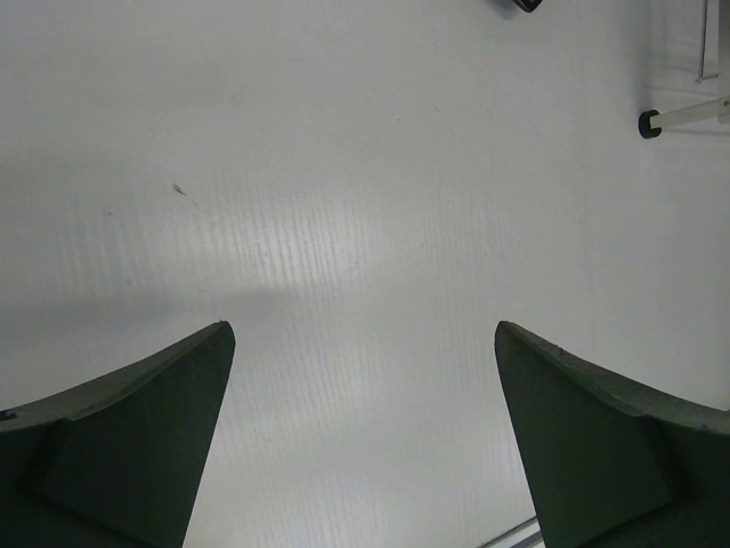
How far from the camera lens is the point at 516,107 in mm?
312

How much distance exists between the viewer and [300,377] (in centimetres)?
25.4

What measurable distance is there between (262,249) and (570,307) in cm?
24.7

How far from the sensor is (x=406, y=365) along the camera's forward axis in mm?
285

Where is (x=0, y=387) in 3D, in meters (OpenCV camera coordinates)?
(-0.159, 0.046, 0.191)

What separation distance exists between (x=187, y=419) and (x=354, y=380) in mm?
163

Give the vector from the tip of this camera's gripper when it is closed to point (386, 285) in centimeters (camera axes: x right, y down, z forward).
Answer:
(1.3, -1.4, 12.5)

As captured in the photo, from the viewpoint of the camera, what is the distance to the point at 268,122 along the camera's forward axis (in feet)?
0.77

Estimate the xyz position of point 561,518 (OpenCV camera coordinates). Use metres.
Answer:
(0.043, 0.053, 0.099)

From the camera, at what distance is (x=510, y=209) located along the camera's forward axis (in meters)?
0.32

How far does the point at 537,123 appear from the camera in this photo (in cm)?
32.2

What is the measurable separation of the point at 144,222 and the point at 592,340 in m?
0.34

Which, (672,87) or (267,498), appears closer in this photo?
(267,498)

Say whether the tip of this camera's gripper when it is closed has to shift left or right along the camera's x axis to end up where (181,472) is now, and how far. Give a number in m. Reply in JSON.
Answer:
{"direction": "left", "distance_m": 0.044}

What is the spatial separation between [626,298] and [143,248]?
374 mm

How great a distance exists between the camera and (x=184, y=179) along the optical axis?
0.717 ft

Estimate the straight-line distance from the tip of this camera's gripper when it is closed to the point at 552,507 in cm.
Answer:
7.3

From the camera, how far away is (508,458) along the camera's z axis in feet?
1.09

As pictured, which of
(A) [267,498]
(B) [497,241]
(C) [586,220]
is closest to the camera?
(A) [267,498]

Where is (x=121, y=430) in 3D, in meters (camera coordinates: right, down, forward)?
(-0.046, 0.028, 0.083)

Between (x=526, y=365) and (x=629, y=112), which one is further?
(x=629, y=112)

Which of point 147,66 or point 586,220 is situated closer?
point 147,66

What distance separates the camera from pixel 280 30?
0.23 metres

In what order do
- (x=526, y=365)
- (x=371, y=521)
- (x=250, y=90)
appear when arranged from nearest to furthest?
(x=526, y=365)
(x=250, y=90)
(x=371, y=521)

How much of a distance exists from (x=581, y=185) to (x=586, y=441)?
30.7 centimetres

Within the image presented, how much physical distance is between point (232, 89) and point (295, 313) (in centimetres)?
12.1

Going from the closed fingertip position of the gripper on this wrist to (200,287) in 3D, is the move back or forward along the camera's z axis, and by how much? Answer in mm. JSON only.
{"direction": "forward", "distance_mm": 76}
